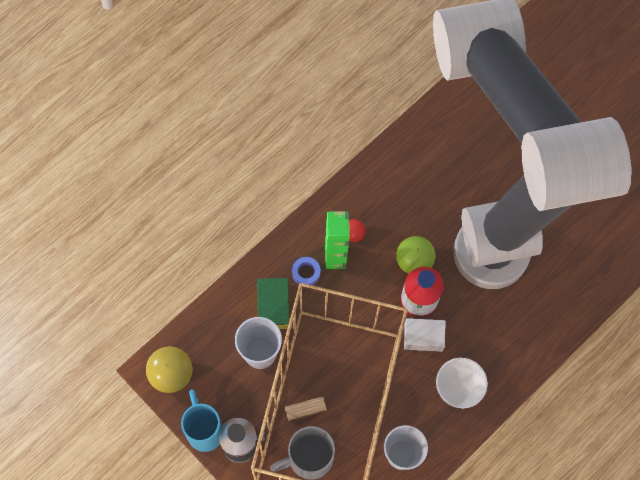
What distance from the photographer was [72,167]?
323.7cm

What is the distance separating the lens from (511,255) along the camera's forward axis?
2164 mm

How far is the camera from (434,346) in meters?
2.223

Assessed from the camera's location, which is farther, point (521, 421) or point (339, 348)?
point (521, 421)

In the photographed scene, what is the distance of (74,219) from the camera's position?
10.476 ft

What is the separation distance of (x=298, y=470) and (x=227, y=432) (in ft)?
0.490

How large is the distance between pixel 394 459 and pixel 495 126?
0.679 m

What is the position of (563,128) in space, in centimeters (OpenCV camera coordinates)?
(32.7, -15.0, 165.2)

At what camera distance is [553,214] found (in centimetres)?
181.1

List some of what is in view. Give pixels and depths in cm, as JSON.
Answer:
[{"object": "cup", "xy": [258, 341], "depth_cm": 225.5}]

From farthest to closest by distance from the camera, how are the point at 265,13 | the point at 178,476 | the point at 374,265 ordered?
the point at 265,13
the point at 178,476
the point at 374,265

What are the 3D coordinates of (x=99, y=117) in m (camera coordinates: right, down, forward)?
(-0.588, -0.327, 3.282)

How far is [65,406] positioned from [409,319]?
116.3cm

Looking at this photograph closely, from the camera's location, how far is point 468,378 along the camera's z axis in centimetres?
223.9

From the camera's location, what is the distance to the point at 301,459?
2.190 m

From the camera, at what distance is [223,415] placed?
221.6 centimetres

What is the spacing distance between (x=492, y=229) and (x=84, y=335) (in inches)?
54.17

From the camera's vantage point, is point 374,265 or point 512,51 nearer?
point 512,51
